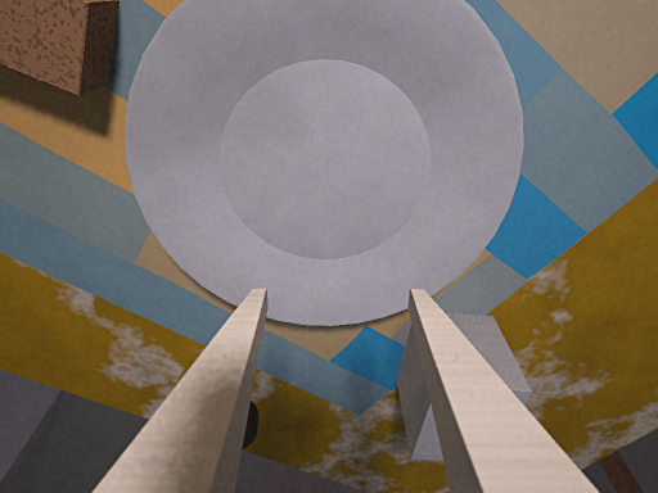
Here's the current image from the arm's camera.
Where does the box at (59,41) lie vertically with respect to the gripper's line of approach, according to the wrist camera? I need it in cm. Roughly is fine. Up: 8 cm.
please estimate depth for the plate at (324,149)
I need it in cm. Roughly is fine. 26 cm.
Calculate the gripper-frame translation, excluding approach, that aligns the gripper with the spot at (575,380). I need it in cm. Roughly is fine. Right: 24 cm, down: 22 cm.
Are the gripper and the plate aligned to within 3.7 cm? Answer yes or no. Yes.
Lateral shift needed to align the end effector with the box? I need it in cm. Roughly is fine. Left: 14 cm.
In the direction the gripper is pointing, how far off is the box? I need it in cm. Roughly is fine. 10 cm.
